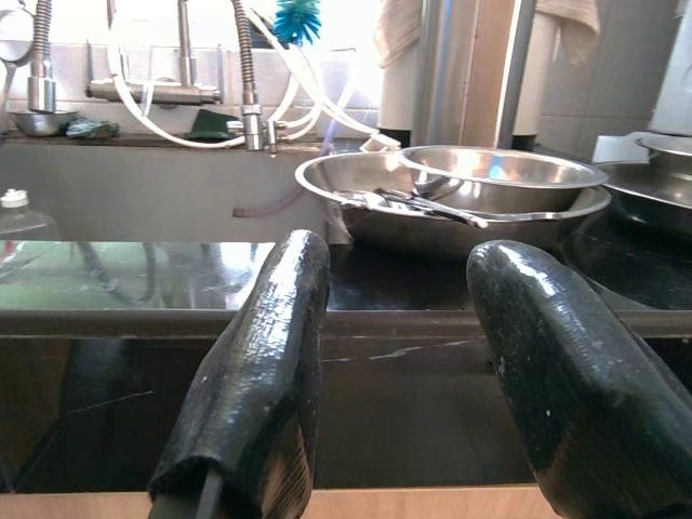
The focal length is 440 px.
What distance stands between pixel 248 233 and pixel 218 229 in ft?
0.145

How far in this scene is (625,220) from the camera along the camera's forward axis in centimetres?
28.8

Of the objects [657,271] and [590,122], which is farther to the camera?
[590,122]

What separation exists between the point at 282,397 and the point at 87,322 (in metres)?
0.157

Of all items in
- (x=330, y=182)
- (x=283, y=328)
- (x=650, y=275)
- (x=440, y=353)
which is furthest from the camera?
(x=330, y=182)

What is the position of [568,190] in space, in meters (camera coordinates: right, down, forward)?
(0.121, -0.033, 0.239)

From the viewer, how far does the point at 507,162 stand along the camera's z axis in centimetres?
31.7

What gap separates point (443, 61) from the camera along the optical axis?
0.431 metres

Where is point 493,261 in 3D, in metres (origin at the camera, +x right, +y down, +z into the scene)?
(0.030, 0.002, 0.090)

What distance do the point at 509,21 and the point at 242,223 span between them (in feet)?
1.415

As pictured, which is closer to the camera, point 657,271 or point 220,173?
point 657,271

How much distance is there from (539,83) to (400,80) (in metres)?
0.168

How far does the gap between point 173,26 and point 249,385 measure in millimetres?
706

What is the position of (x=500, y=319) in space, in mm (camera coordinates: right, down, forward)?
(29, 13, 82)

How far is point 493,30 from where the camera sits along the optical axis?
41.3cm

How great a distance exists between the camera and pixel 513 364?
0.076m

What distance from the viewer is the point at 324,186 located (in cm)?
30.2

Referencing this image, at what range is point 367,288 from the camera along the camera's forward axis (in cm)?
20.3

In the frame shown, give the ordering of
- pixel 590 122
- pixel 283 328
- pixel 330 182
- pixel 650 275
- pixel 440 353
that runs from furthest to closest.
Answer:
pixel 590 122
pixel 330 182
pixel 650 275
pixel 440 353
pixel 283 328

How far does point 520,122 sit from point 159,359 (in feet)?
1.644

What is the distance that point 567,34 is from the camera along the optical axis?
0.518 meters

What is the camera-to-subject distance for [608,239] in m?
0.269

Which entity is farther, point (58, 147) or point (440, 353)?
point (58, 147)
